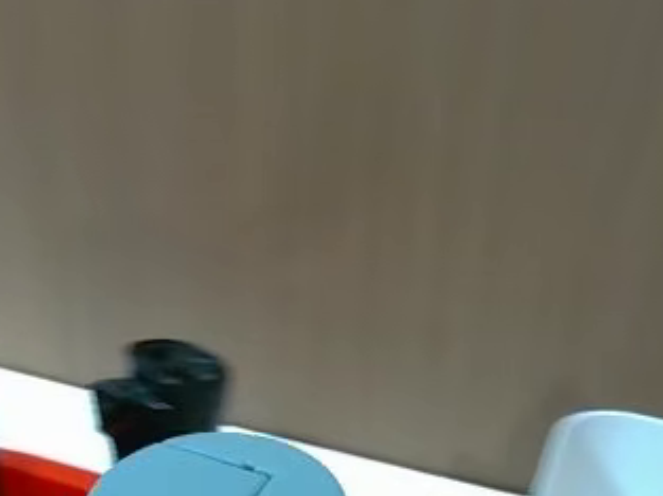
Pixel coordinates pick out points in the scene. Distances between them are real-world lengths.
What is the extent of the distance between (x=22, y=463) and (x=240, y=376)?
0.182 m

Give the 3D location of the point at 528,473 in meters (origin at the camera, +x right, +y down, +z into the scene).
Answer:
(0.120, 0.139, 0.524)

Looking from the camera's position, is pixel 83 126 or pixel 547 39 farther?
pixel 83 126

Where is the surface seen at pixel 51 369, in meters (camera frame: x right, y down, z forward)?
(-0.213, 0.092, 0.609)

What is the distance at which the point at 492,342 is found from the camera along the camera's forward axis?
49.9 cm

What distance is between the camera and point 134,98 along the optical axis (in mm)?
503

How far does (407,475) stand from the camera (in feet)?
1.771

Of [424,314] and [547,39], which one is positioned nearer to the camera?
[547,39]

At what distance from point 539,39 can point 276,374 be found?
256mm

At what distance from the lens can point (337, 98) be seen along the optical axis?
0.470m

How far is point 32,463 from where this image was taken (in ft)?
1.337

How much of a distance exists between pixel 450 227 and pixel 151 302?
0.206 metres

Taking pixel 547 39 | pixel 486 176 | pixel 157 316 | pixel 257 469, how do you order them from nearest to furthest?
1. pixel 257 469
2. pixel 547 39
3. pixel 486 176
4. pixel 157 316

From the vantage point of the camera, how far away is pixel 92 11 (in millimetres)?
490

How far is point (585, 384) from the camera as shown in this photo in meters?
0.493

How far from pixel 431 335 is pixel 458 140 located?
118 millimetres

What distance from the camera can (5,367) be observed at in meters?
0.622

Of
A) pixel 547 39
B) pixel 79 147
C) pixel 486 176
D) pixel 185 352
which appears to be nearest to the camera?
pixel 185 352

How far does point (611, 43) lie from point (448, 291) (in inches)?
6.00

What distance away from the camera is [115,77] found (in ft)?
1.648

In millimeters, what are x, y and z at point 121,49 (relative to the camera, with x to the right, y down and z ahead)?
(-124, -117, 494)

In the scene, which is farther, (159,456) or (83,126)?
(83,126)

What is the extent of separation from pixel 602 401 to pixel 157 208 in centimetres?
28.8
